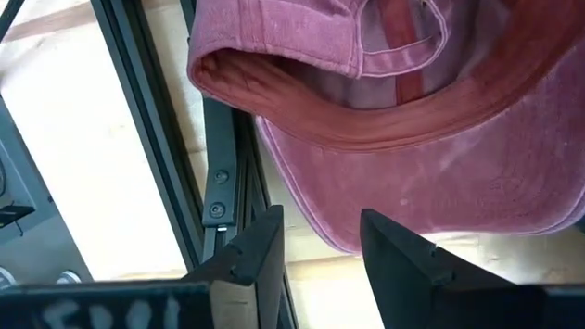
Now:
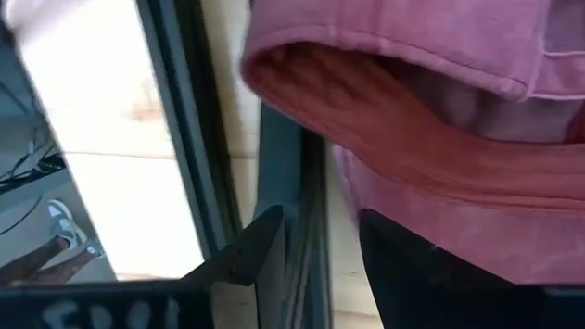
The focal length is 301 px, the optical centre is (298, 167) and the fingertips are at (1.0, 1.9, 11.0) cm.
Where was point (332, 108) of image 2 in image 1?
[252, 94]
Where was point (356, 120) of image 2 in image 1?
[268, 101]
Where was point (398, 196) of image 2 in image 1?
[306, 151]
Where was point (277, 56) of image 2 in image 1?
[210, 65]
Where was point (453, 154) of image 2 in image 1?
[335, 119]
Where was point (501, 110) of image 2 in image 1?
[354, 88]
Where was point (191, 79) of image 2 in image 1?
[153, 95]
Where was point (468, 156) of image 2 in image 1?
[345, 120]
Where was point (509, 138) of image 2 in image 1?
[366, 107]
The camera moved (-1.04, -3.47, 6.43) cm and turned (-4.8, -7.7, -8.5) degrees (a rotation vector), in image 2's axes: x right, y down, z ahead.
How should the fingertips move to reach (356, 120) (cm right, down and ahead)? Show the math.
Same point in image 1: (268, 101)
Lens distortion: small
Without the rotation = (268, 101) rotated by (4.8, 7.7, 8.5) degrees = (320, 73)
Disparity in y = 73 - 120 = -47 px
Pixels from centre = 73 - 167 = -94 px
Depth = (focal length · move down - pixels from centre · move ahead) / disparity = (301 · (-3.47) - (-94) · 6.43) / (-47) = (-1044.47 - (-604.42)) / (-47) = -440.05 / (-47) = 9.4 cm
Right of the camera = (x - centre x) · depth / focal length = (356 - 298) · 9.4 / 301 = 1.8 cm
Down from the camera = (y - centre y) · depth / focal length = (120 - 167) · 9.4 / 301 = -1.5 cm
Offset = (right, down, depth) - fingertips = (1.8, -1.5, 9.4) - (1.0, 1.9, 11.0) = (0.8, -3.4, -1.6) cm
Is that point where the fingertips would close? no
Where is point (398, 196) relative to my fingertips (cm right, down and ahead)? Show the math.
Same point in image 1: (306, 151)
Lens distortion: small
Without the rotation = (306, 151) rotated by (4.8, 7.7, 8.5) degrees = (351, 130)
Disparity in y = 130 - 196 = -66 px
Pixels from centre = 130 - 167 = -37 px
Depth = (focal length · move down - pixels from centre · move ahead) / disparity = (301 · (-3.47) - (-37) · 6.43) / (-66) = (-1044.47 - (-237.91)) / (-66) = -806.56 / (-66) = 12.2 cm
Right of the camera = (x - centre x) · depth / focal length = (398 - 298) · 12.2 / 301 = 4.1 cm
Down from the camera = (y - centre y) · depth / focal length = (196 - 167) · 12.2 / 301 = 1.2 cm
Offset = (right, down, depth) - fingertips = (4.1, 1.2, 12.2) - (1.0, 1.9, 11.0) = (3.1, -0.7, 1.2) cm
Is that point where the fingertips would close? maybe
